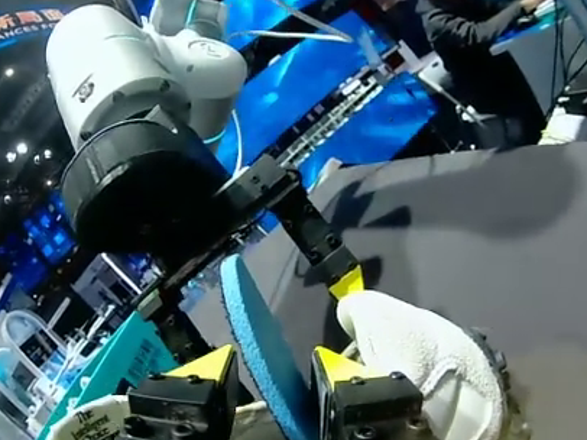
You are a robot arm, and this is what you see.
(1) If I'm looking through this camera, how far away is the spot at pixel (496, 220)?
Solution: 24.0 centimeters
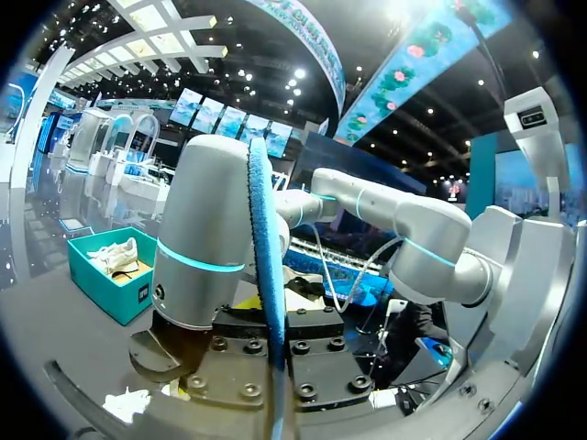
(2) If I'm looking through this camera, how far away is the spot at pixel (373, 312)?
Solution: 224.9 centimeters
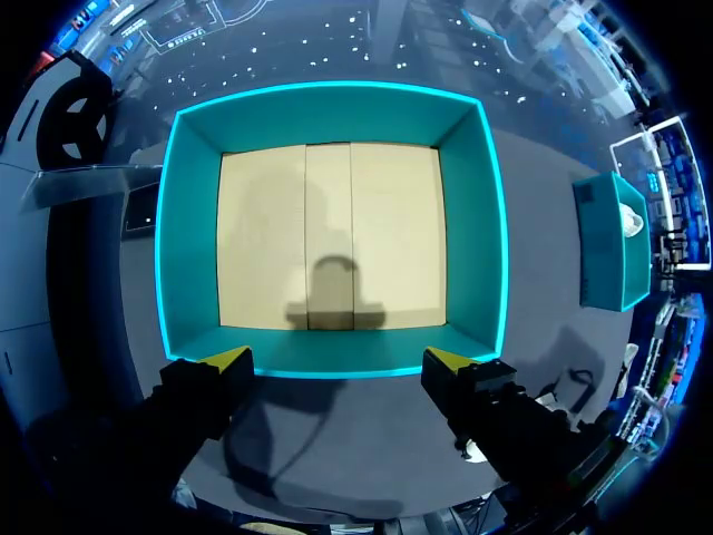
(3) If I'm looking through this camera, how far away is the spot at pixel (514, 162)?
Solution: 34.4 centimeters
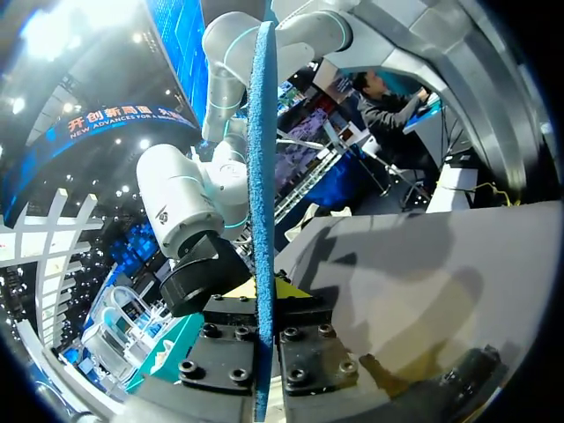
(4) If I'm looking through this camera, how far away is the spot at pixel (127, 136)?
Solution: 324.9 centimeters
